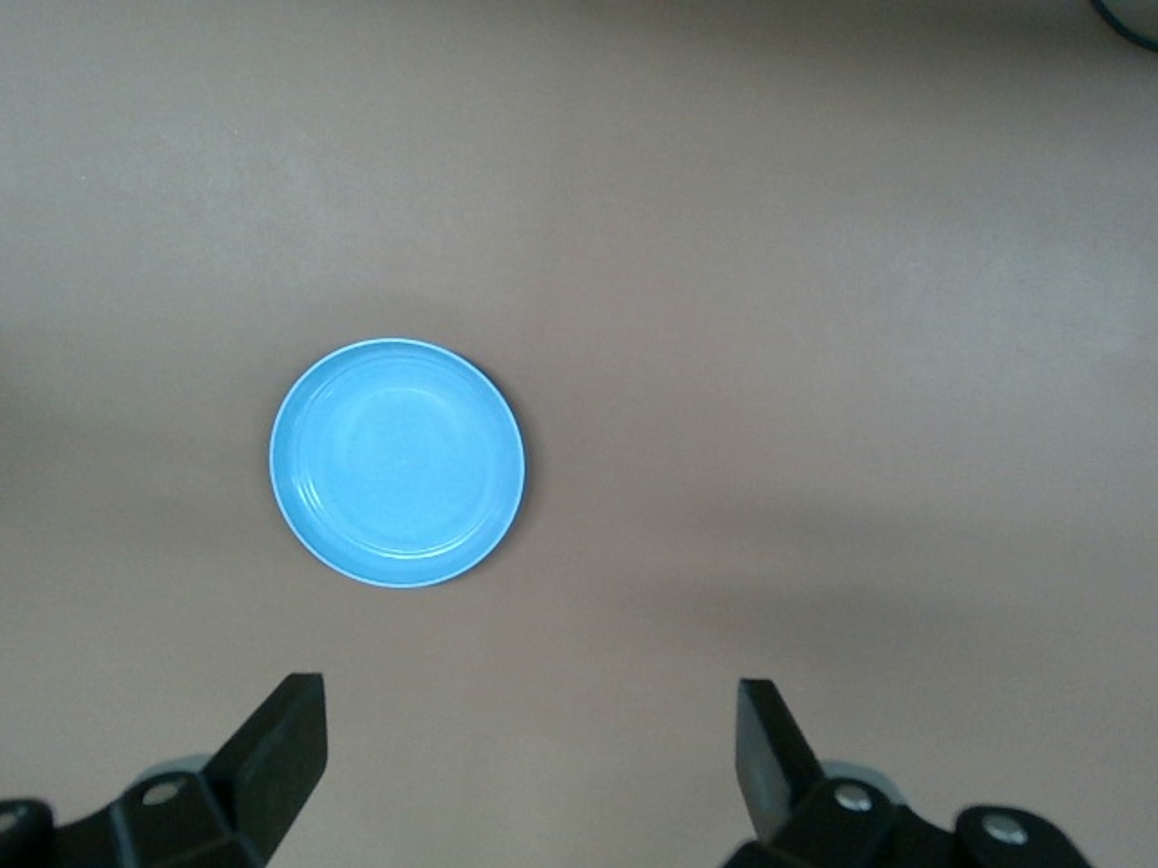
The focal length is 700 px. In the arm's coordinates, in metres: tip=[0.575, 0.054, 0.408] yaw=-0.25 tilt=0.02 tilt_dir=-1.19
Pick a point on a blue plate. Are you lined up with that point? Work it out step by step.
Blue plate: pixel (395, 443)
Where the gripper would land: (559, 444)
Error right in the image ≈ -0.131 m
Error up in the image ≈ 0.003 m
Image right, in the arm's axes = (cos(yaw), sin(yaw)) = (cos(-0.25), sin(-0.25)) = (0.969, -0.247)
Image up, in the arm's axes = (-sin(yaw), cos(yaw)) = (0.247, 0.969)
Move = error right × image right + error up × image up = -0.131 × (0.969, -0.247) + 0.003 × (0.247, 0.969) = (-0.126, 0.035) m
New position = tip + move = (0.575, 0.054) + (-0.126, 0.035) = (0.449, 0.089) m
Distance to move = √((-0.126)² + 0.035²) = 0.131 m
Lined up (within 0.02 m)? 0.131 ≥ 0.02, so no
